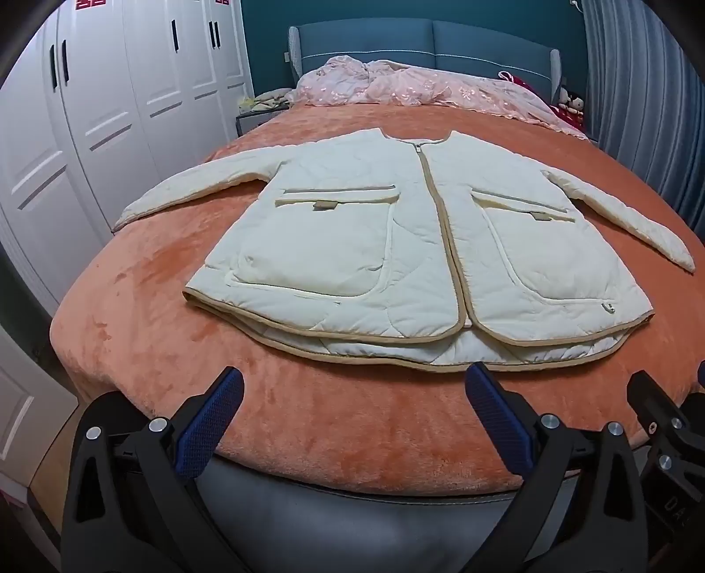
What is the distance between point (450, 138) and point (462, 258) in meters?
0.44

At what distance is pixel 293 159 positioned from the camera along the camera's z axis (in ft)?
1.45

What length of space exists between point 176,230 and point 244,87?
197.8 centimetres

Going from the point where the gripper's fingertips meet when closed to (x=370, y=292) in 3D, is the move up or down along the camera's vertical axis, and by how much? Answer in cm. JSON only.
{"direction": "up", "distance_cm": 3.2}

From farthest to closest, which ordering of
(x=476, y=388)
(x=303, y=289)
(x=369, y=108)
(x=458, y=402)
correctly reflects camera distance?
(x=369, y=108) > (x=303, y=289) > (x=458, y=402) > (x=476, y=388)

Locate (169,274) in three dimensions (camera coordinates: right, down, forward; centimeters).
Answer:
(-22.6, -1.7, 27.8)

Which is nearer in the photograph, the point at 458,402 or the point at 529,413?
the point at 529,413

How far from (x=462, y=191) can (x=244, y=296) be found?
0.31 metres

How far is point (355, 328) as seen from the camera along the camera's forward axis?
188 millimetres

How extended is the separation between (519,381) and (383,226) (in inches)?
7.89

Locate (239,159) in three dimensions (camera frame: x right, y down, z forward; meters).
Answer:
(-0.231, -0.263, 0.473)

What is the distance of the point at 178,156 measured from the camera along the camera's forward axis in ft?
3.61

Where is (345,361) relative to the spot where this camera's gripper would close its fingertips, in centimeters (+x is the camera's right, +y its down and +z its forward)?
(-0.5, 1.5, 5.1)

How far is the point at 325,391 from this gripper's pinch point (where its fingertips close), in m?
0.07

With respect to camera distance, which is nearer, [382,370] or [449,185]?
[382,370]

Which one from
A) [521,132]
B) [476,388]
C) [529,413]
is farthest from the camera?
[521,132]

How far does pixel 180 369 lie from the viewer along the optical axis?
0.19 m

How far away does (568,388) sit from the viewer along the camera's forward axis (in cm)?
15.5

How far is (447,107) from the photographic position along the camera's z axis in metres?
1.06

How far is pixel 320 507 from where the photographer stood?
0.434 feet

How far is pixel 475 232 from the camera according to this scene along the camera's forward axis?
0.27 meters

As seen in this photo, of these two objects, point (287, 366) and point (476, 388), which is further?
point (287, 366)

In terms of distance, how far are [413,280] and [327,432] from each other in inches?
5.37

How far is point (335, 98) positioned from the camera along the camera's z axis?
1.14m

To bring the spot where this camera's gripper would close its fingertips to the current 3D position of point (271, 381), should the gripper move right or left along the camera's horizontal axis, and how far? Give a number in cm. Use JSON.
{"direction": "left", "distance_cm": 6.0}

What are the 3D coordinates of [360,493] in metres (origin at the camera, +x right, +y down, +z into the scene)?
(0.005, 0.135, 0.140)

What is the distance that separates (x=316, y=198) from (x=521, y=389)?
0.31m
